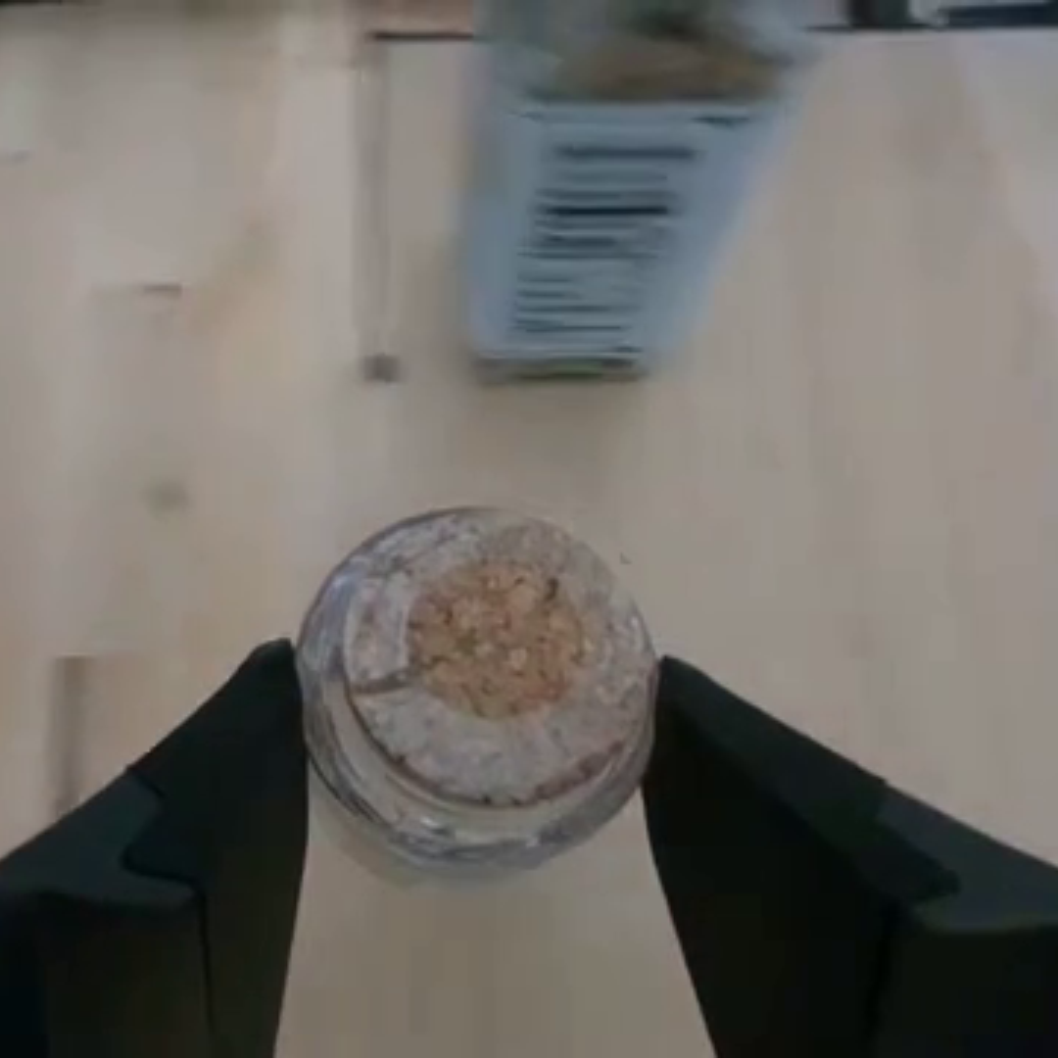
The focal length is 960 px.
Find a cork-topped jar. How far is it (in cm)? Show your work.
Position in the image: (480, 659)
Edge pixels: (460, 509), (499, 871)
Apparent span = √((499 − 460)² + (871 − 509)²) = 364 px
Real span ≈ 3.7 cm
Depth = focal length × real span / apparent span = 960 × 3.7 / 364 = 9.8 cm
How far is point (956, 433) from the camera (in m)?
0.20
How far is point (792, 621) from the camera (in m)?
0.18
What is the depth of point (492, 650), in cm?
9.3
